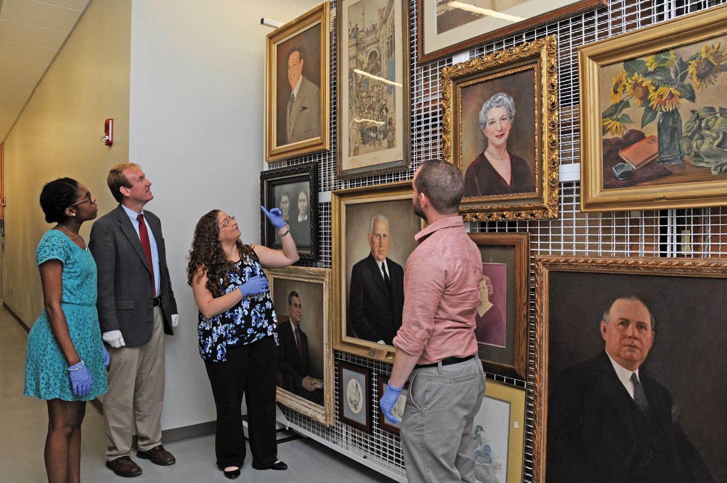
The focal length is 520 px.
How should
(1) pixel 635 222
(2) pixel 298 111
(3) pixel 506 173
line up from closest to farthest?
(1) pixel 635 222 < (3) pixel 506 173 < (2) pixel 298 111

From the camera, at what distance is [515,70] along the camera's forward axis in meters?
2.45

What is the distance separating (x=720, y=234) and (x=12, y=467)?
4.42m

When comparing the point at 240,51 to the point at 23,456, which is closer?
the point at 23,456

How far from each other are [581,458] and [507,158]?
1362 mm

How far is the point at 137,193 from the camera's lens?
369cm

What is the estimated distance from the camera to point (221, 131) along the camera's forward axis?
4570 millimetres

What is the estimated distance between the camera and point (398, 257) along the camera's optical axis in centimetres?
313

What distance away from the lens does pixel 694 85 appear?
1.87 metres

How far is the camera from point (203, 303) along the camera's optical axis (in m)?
3.29

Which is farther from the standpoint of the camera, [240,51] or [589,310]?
[240,51]

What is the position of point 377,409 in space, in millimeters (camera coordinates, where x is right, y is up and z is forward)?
(88, -1066, 3303)

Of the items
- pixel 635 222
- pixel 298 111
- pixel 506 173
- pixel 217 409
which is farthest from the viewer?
pixel 298 111

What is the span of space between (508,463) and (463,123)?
1.70 meters

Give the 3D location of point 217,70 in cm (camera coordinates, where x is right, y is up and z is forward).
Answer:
(-128, 150, 455)

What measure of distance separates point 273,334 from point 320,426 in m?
0.89

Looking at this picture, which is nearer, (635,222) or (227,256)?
(635,222)

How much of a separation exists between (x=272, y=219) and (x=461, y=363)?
1890mm

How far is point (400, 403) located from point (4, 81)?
8240mm

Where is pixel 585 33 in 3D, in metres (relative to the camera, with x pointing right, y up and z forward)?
(0.95, 0.90, 2.24)

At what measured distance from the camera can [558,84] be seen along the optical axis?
2314 millimetres

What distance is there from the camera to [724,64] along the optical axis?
180cm

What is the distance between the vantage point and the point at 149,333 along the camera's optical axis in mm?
3709
